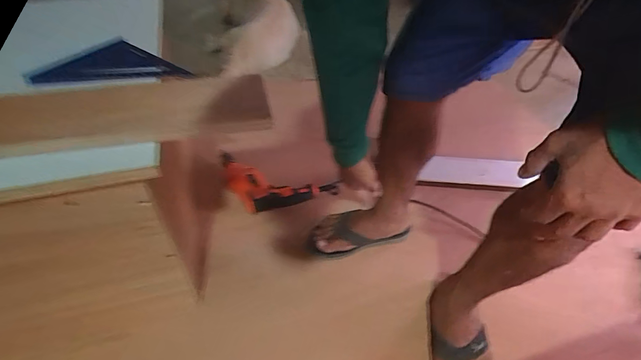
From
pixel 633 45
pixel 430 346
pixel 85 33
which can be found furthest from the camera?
pixel 430 346

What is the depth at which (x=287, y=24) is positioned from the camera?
5.231 ft

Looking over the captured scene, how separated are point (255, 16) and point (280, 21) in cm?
11.0

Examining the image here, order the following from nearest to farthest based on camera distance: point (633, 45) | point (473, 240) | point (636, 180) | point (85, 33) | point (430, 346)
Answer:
1. point (636, 180)
2. point (633, 45)
3. point (85, 33)
4. point (430, 346)
5. point (473, 240)

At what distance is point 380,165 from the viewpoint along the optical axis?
75.1 cm

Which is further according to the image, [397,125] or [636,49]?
[397,125]

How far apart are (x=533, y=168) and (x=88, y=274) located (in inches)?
26.85

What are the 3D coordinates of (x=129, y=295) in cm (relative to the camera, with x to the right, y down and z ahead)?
(-35.0, 21.1, 66.2)

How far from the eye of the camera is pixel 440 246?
0.872 metres

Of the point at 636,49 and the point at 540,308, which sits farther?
the point at 540,308

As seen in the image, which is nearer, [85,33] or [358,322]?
[85,33]

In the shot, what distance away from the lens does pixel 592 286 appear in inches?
31.21

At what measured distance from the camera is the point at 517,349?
0.731 m

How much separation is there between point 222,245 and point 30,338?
1.307ft

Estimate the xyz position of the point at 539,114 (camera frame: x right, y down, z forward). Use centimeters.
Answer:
(75.7, -22.5, 125.2)

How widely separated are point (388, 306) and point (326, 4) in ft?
1.985

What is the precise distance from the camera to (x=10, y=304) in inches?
23.83

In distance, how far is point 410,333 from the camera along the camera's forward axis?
2.415 feet

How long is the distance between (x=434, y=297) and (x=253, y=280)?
0.394 metres

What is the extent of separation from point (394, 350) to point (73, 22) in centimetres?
84.7

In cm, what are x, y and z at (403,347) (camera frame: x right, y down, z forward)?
(16.4, 33.1, 71.5)

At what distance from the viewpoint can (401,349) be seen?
71.2cm

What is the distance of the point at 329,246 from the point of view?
2.764ft
